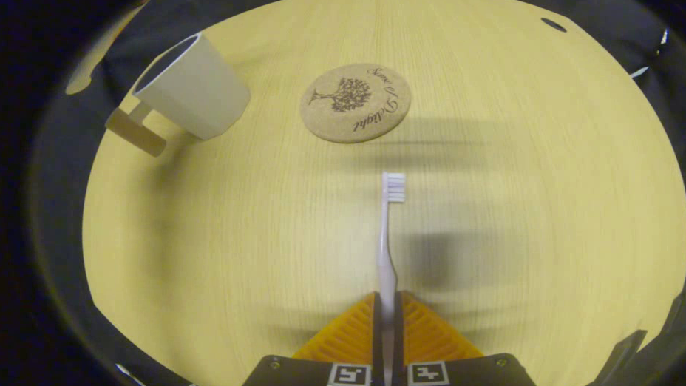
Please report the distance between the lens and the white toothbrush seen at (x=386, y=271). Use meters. 0.144 metres
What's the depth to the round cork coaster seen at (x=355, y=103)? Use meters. 0.180 metres
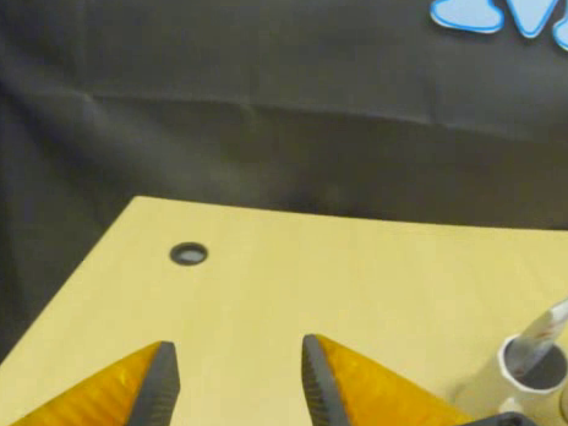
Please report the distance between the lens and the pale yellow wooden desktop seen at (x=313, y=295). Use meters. 0.518 metres
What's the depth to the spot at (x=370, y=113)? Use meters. 0.665 metres
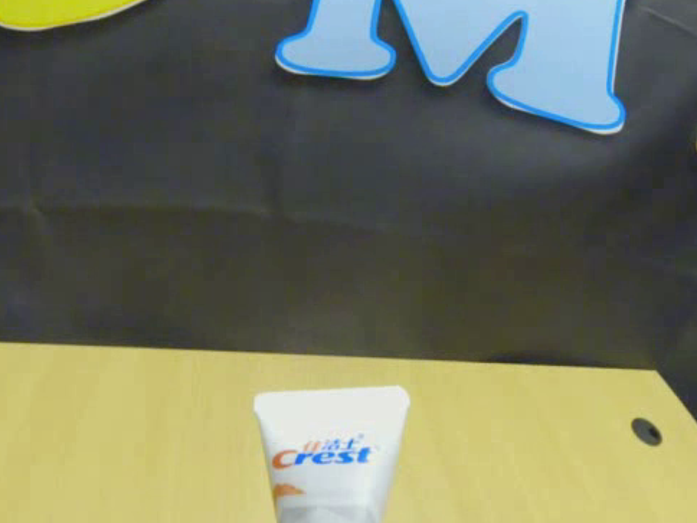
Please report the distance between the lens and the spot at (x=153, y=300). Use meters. 0.573 metres
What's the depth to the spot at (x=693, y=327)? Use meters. 0.623 metres
